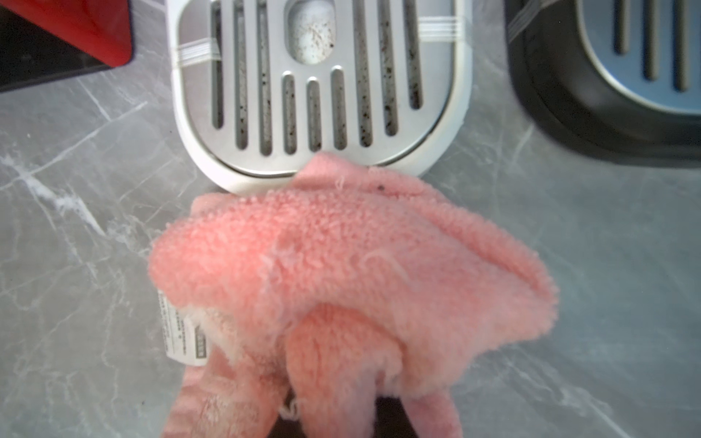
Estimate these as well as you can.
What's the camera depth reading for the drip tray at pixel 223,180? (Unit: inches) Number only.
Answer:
4
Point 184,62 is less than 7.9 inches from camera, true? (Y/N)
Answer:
Y
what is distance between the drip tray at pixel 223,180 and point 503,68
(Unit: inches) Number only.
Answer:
5
